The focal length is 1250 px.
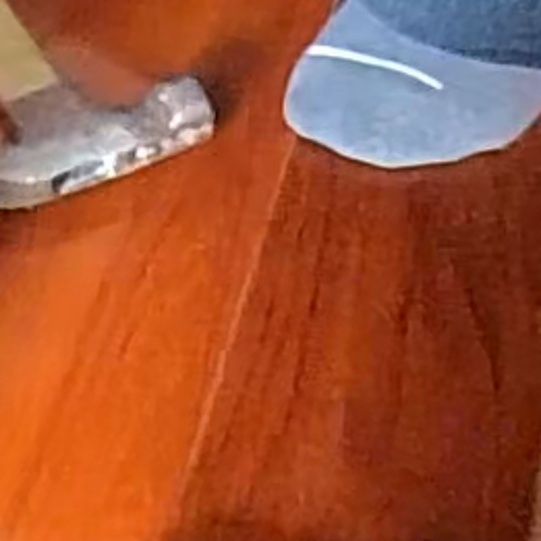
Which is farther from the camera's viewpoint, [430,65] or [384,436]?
[430,65]

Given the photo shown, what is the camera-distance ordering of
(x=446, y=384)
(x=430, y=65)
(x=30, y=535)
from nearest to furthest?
(x=30, y=535), (x=446, y=384), (x=430, y=65)

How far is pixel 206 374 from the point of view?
0.484 m

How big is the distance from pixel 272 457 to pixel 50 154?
0.507ft

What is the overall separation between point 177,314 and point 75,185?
72 millimetres

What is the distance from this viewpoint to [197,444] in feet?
1.526

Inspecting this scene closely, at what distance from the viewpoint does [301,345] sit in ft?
1.624

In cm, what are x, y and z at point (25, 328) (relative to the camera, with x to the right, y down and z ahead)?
(-9.6, 2.3, 49.4)

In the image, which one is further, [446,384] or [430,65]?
[430,65]

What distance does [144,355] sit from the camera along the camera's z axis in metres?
0.488

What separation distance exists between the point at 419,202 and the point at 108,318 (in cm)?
14.3

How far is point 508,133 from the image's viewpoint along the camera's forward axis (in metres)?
0.551

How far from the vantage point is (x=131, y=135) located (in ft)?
1.703

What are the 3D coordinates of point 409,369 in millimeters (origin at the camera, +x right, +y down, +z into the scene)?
(54, 38, 493)

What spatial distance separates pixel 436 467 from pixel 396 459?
15 mm

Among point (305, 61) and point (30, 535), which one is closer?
point (30, 535)

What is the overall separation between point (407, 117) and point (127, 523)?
0.695 ft

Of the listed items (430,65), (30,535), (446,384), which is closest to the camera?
(30,535)

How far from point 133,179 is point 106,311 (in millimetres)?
67

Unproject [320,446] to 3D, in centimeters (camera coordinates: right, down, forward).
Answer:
(1.8, 6.5, 46.9)

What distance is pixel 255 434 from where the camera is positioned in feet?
1.540

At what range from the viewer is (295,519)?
45.0cm

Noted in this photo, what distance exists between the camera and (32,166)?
0.509 meters
